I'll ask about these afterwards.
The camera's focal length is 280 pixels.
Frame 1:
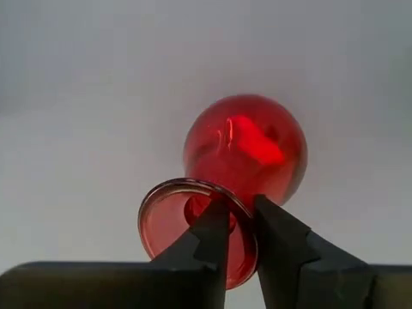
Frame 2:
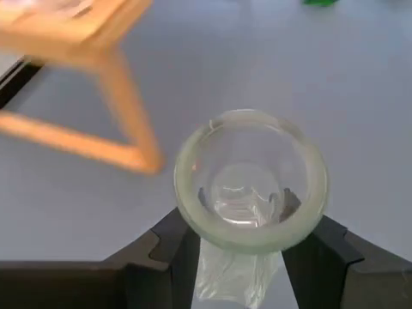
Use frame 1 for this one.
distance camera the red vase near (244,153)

About 4.8 in from the camera.

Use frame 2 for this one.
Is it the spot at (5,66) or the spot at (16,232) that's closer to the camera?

Should be the spot at (16,232).

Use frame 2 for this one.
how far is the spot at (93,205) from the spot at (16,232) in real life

I get 3.1 in.

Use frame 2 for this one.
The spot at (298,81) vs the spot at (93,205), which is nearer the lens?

The spot at (93,205) is nearer the lens.

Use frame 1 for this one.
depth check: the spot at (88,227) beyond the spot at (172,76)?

Yes

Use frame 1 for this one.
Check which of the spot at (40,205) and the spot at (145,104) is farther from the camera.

The spot at (40,205), by depth.

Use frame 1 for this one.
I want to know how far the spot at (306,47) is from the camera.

Its depth is about 6.3 in.

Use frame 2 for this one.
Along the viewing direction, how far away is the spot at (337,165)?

About 11.4 in from the camera.

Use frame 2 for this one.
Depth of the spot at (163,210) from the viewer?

Roughly 10.9 in.

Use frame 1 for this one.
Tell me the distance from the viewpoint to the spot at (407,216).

The camera is 7.0 in from the spot at (407,216).

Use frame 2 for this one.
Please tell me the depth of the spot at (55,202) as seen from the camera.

11.5 in or so.

